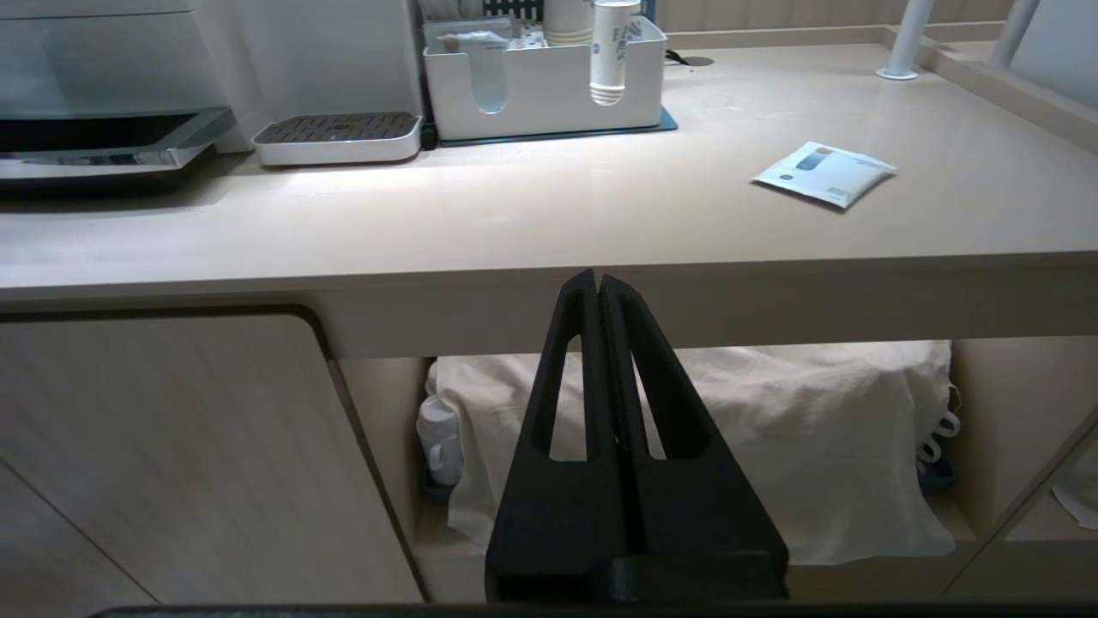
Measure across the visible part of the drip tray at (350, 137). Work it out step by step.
True size ≈ 18.8 cm
Endpoints: (252, 142), (418, 135)
Size in the image = √((418 - 252)² + (142 - 135)²) = 166 px
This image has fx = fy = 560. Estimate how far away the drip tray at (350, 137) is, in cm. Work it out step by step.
Depth = focal length · true size / size in the image = 560 · 18.8 / 166 = 63.4 cm
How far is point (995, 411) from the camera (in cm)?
73.7
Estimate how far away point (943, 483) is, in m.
0.814
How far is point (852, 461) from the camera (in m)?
0.762
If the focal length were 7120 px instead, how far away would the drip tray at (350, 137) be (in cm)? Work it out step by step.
Depth = focal length · true size / size in the image = 7120 · 18.8 / 166 = 806.4 cm
